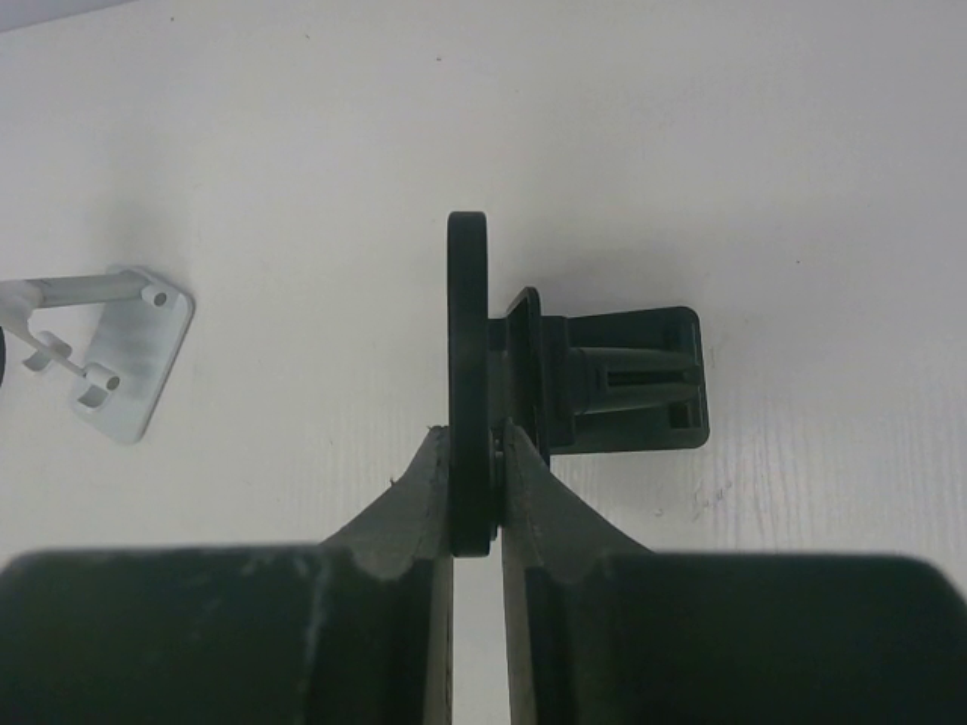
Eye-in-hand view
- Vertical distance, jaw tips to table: 7 inches
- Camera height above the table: 12 inches
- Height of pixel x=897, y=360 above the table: 0 inches
